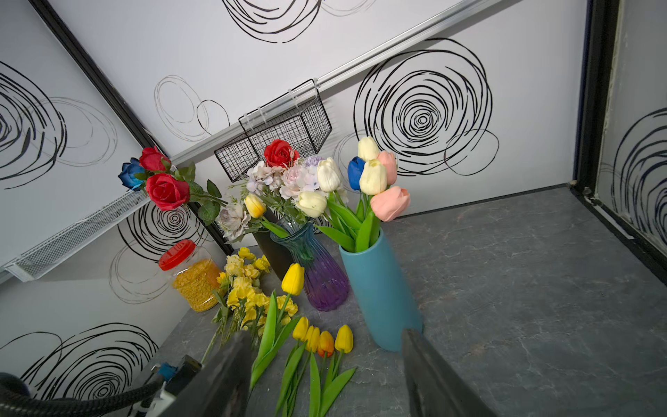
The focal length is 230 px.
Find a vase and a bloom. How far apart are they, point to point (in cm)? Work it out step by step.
Vase: at (383, 294), depth ≈ 35.6 cm
Bloom: at (390, 203), depth ≈ 27.3 cm
Difference in the image plane ≈ 12.9 cm
Depth difference = 35.6 - 27.3 = 8.3 cm
Distance = √(difference in the image plane² + depth difference²) = √(12.9² + 8.3²) = 15.3 cm
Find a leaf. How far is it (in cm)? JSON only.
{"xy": [337, 385], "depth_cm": 40.5}
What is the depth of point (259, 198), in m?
0.457
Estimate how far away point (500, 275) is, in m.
0.446
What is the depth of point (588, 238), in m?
0.431
